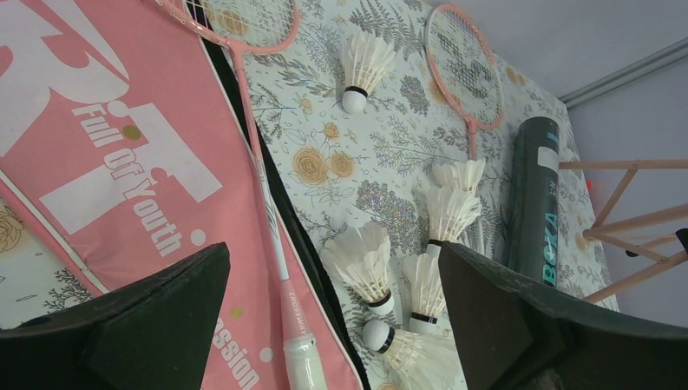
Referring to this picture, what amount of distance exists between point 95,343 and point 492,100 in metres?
0.702

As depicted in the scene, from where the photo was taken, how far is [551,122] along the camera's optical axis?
638mm

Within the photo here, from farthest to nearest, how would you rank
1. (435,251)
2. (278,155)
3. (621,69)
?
(621,69), (435,251), (278,155)

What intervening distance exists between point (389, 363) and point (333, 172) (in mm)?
191

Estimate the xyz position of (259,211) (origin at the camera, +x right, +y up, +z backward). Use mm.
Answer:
(-68, -14, -302)

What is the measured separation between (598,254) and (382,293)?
64.3 cm

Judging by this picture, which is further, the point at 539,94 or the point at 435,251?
the point at 539,94

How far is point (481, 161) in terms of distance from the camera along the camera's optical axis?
1.502 ft

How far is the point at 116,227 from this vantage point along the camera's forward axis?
23.4 cm

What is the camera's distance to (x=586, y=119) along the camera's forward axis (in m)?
0.893

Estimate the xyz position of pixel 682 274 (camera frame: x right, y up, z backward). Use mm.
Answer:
(637, -150, -700)

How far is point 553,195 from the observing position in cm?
54.7

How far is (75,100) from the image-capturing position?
0.241 meters

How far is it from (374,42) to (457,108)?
225 millimetres

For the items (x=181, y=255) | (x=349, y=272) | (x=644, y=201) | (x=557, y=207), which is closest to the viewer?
(x=181, y=255)

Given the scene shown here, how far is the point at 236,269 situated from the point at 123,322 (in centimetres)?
20.7

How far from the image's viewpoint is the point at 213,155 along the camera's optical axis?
0.964ft

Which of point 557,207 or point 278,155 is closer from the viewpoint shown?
point 278,155

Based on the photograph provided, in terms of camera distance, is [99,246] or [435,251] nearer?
[99,246]

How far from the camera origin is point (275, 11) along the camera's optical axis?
405 millimetres

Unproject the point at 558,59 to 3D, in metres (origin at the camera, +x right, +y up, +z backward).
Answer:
(0.450, 0.284, -0.789)

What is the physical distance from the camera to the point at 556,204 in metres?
0.545

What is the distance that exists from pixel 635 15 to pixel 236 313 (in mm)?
852
